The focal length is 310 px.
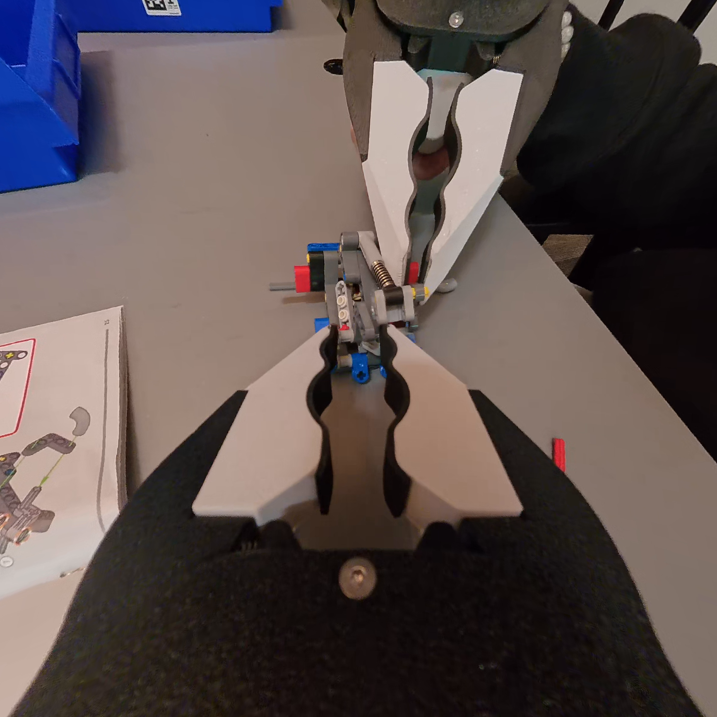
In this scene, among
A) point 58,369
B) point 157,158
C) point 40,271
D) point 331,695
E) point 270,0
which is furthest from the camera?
point 270,0

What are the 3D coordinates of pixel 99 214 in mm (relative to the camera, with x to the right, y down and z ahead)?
(-182, -101, 223)

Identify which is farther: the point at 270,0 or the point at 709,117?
the point at 270,0

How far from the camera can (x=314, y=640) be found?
4.3cm

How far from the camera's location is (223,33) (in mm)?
430

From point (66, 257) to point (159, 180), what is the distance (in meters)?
0.09

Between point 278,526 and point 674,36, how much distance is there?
0.32m

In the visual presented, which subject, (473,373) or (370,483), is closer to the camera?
(370,483)

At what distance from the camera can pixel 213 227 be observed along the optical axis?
0.22 m

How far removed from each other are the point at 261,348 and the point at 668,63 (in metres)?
0.29

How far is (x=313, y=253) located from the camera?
6.62 inches

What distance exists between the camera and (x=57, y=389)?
6.26 inches

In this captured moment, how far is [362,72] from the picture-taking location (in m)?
0.14

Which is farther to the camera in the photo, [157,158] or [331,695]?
[157,158]

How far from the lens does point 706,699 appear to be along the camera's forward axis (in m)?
0.12

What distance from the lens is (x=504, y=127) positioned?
135mm

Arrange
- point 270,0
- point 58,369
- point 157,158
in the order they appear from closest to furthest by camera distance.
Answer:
point 58,369, point 157,158, point 270,0

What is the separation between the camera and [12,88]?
18.2 centimetres

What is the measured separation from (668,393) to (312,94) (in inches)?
15.34

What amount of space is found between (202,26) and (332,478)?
1.956 ft

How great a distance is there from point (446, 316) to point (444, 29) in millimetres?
130

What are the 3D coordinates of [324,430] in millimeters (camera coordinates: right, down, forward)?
(-9, 19, 82)

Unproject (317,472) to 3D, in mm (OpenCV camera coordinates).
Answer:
(-9, 26, 71)
